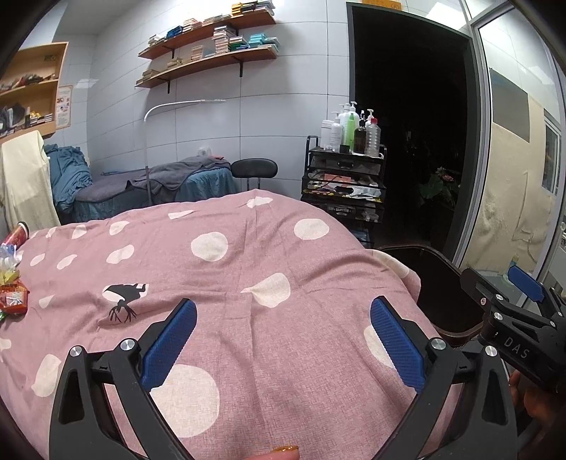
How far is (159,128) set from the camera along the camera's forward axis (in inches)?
59.12

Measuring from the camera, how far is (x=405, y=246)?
0.493 m

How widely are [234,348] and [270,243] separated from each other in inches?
9.79

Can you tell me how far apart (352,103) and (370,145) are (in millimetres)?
329

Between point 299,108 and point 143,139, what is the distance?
1.468 metres

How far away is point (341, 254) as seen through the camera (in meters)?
0.298

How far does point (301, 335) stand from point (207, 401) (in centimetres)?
10.1

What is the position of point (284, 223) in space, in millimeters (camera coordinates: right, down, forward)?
(1, -27, 425)

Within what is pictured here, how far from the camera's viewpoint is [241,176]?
1.387 meters

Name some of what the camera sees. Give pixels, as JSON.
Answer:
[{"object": "yellowish wrapper", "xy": [8, 275]}, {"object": "red cup", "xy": [17, 233]}, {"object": "red snack wrapper", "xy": [12, 300]}]

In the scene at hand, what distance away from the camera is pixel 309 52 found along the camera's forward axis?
40.89 inches

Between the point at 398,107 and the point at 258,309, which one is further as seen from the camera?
the point at 398,107

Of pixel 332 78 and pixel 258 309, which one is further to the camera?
pixel 332 78

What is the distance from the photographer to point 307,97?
1.192 meters

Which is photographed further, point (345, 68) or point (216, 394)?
point (345, 68)

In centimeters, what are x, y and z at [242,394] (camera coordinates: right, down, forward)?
(-3.1, 11.7, 13.0)

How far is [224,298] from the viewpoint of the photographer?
0.793ft

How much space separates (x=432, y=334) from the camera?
17.6cm
